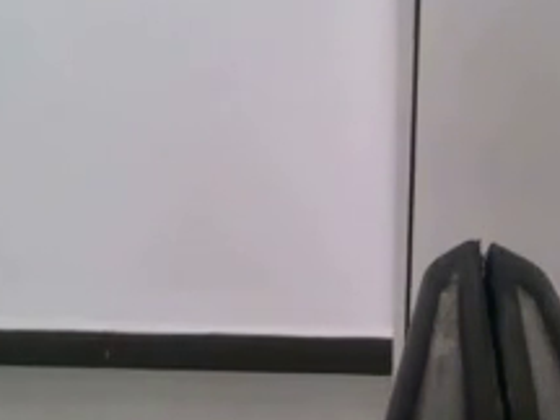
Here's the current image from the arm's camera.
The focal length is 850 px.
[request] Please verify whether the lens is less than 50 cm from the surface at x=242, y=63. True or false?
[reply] false
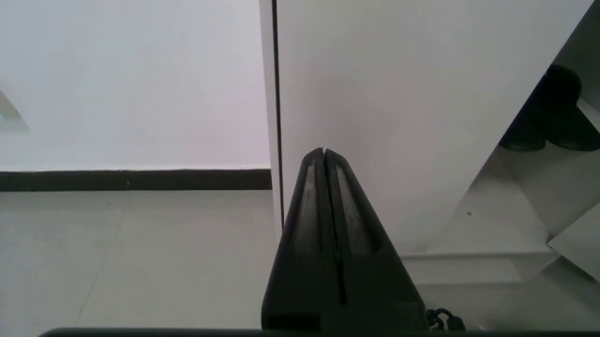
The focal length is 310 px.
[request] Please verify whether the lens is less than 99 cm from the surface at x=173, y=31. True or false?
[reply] true
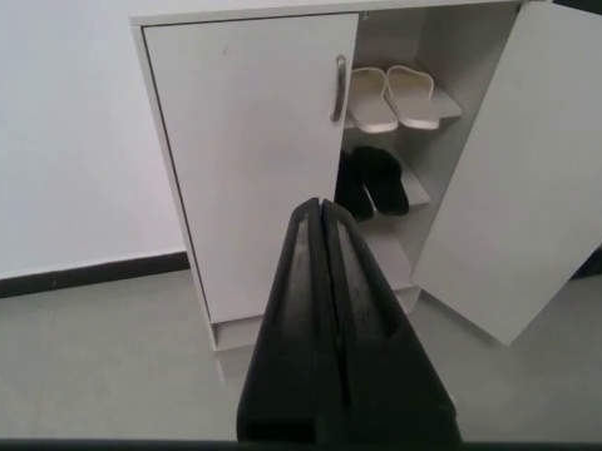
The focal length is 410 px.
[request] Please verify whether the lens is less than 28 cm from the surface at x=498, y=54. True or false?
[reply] false
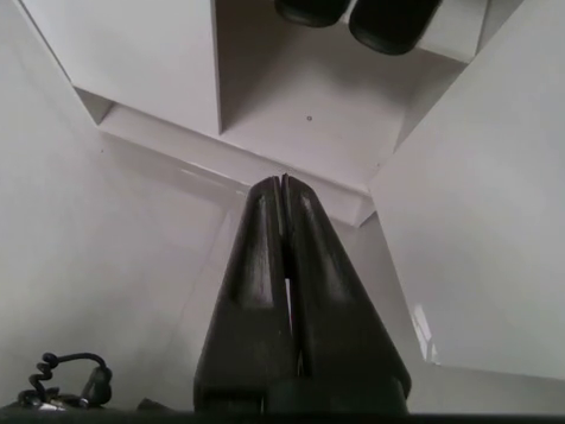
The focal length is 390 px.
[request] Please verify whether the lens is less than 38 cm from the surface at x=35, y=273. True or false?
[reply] false
